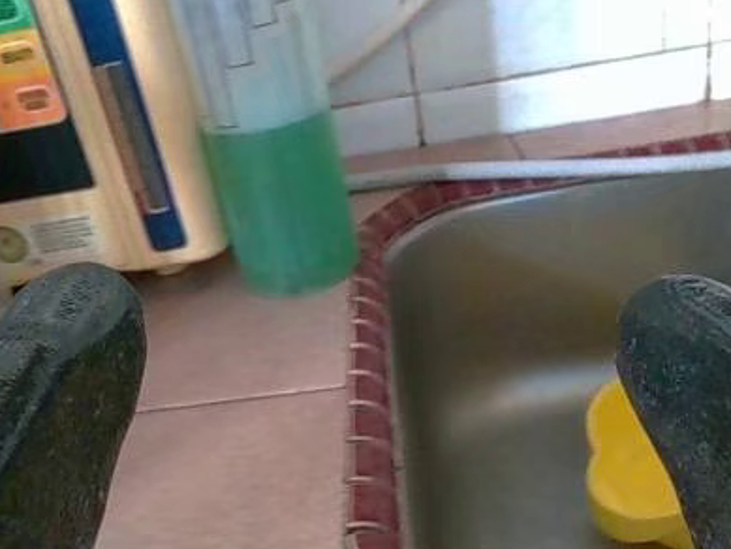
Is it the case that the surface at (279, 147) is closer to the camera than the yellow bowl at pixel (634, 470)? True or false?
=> True
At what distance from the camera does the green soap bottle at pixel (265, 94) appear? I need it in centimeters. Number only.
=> 31.2
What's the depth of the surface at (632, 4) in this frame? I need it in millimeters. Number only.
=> 483
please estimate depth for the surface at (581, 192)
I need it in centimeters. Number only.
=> 44.2
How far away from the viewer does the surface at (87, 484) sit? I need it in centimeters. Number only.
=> 8.0
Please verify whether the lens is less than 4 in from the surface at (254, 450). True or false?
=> False
